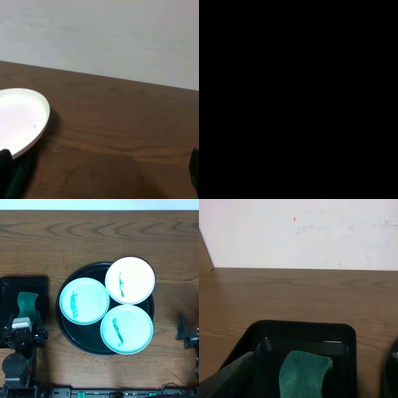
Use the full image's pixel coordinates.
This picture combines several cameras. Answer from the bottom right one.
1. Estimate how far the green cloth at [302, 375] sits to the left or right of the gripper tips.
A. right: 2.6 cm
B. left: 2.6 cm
B. left: 2.6 cm
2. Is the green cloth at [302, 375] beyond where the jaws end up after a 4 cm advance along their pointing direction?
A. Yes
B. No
A. Yes
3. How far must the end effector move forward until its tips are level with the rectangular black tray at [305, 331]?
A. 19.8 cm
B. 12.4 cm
A. 19.8 cm
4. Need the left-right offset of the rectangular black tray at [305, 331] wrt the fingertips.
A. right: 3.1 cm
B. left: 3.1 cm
B. left: 3.1 cm
